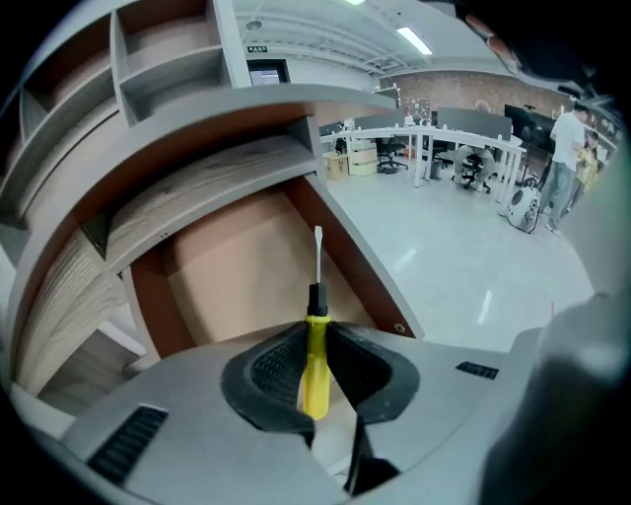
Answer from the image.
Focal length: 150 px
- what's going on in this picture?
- a gripper is holding a yellow-handled screwdriver in front of an open wooden drawer, with desks, chairs and people in an office behind it.
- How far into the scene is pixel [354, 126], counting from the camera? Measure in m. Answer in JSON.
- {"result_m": 2.03}
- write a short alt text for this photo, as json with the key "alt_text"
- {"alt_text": "wrist camera view of a gripper holding a yellow and black screwdriver by an open, empty drawer in an office"}
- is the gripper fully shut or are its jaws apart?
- its jaws are partly open, closed around an object they're holding.
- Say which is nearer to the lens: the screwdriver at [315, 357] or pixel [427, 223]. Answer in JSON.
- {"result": "screwdriver at [315, 357]"}
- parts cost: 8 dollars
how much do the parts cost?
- 8 dollars
